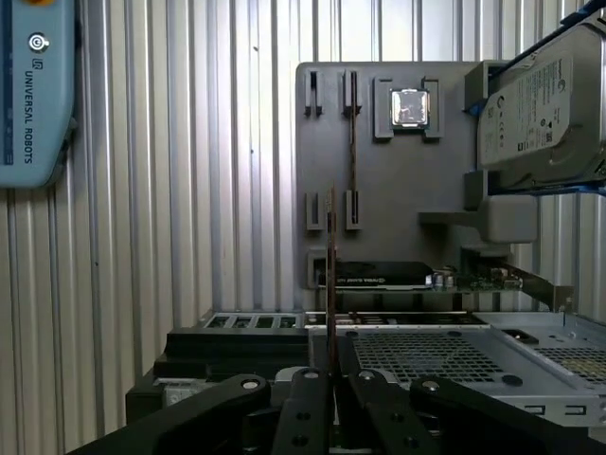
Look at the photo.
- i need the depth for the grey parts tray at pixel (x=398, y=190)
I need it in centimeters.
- 35.4 cm.
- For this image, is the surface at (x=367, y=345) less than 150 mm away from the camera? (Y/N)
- N.
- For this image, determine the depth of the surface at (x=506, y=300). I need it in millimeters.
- 367 mm.
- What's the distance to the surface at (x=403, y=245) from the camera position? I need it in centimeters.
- 35.6 cm.
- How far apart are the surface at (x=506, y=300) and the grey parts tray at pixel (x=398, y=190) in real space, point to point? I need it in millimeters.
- 154 mm.
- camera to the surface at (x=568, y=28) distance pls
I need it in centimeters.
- 23.8 cm.
